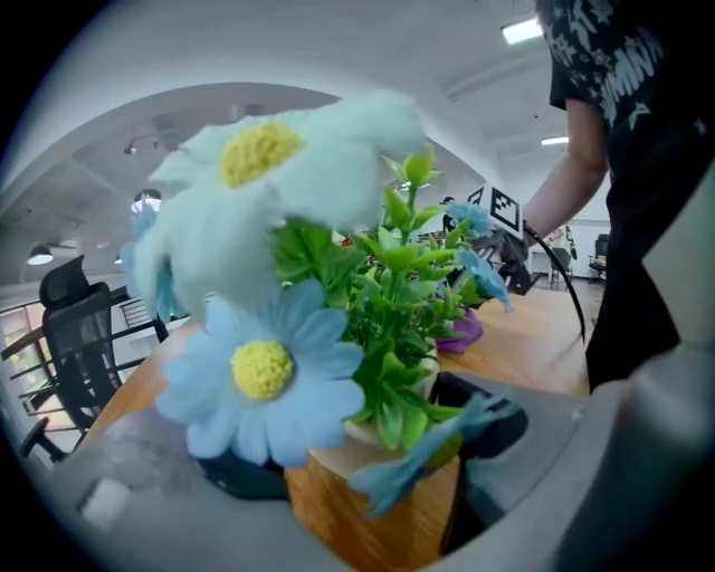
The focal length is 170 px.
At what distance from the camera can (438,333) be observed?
0.12 metres
